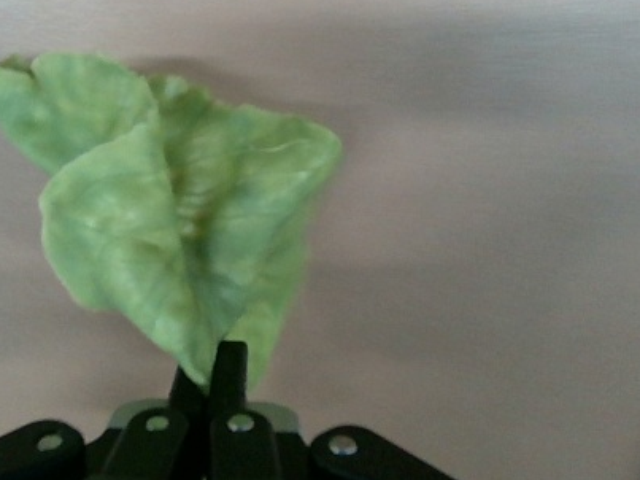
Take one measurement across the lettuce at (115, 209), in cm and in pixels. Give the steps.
Real size ≈ 6.2 cm
Edges: (84, 306), (160, 75)
Size in pixels = sqrt((160 - 84)^2 + (306 - 75)^2) = 243 px
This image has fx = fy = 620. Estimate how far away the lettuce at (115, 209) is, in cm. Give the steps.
Depth = focal length * real size / size in pixels = 620 * 6.2 / 243 = 15.8 cm
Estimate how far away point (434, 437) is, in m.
0.222
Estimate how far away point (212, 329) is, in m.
0.153
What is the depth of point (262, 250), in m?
0.153
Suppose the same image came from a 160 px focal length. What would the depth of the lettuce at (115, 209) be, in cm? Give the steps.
Depth = focal length * real size / size in pixels = 160 * 6.2 / 243 = 4.1 cm
